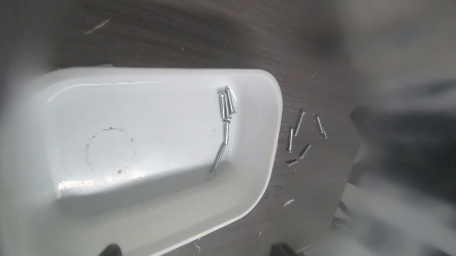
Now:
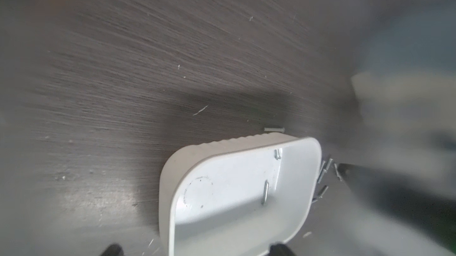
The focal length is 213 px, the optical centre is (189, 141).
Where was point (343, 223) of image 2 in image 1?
[331, 188]
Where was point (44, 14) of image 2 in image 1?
out of view
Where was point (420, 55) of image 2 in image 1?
out of view
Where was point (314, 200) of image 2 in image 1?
[290, 161]
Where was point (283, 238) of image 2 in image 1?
[245, 205]
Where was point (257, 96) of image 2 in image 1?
[192, 13]
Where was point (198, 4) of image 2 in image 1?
out of view
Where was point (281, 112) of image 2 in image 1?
[234, 41]
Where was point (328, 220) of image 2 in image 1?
[313, 185]
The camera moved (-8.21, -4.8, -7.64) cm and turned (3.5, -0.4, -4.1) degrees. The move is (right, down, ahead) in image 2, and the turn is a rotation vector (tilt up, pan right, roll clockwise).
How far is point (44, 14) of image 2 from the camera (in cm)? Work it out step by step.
Match in image 1: out of view, so can't triangulate
Estimated depth ≈ 16.4 cm
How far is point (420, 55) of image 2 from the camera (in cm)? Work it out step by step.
Match in image 1: out of view, so can't triangulate
Estimated depth ≈ 33.3 cm
